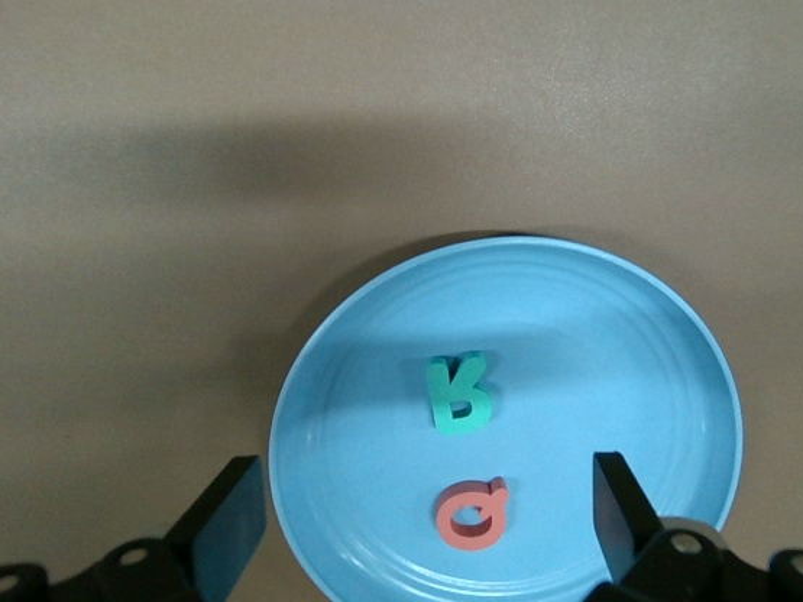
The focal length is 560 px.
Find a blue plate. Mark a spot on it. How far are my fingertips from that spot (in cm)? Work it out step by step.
Where the fingertips would meet: pixel (429, 460), depth ≈ 16.4 cm
Blue plate: pixel (605, 363), depth ≈ 24.5 cm
Ahead = object depth - fingertip depth = 24.5 - 16.4 = 8.1 cm
Right of the fingertips ≈ 7.2 cm
Down from the fingertips ≈ -1.3 cm
Straight-line distance = √(ahead² + right² + down²) = √(8.1² + 7.2² + (-1.3)²) = 10.9 cm
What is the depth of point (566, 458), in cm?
25.4
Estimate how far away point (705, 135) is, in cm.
23.2
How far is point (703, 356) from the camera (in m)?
0.230
